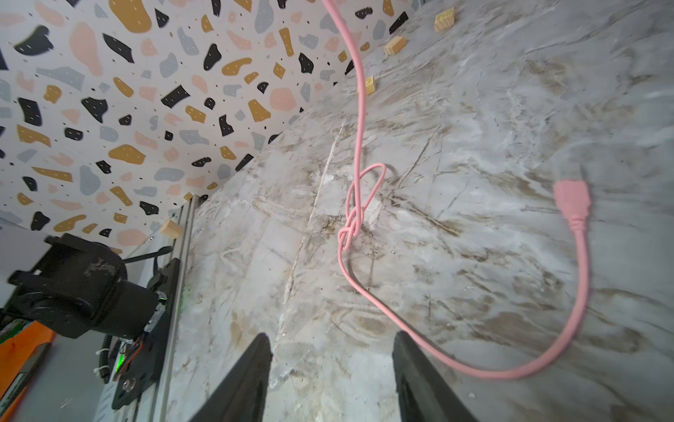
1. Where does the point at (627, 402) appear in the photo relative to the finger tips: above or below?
Below.
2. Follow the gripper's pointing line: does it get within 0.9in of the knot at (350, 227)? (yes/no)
No.
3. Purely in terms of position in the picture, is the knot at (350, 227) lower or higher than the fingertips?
Higher.
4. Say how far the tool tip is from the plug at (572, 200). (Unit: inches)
7in.
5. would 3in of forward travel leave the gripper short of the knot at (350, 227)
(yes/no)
Yes.
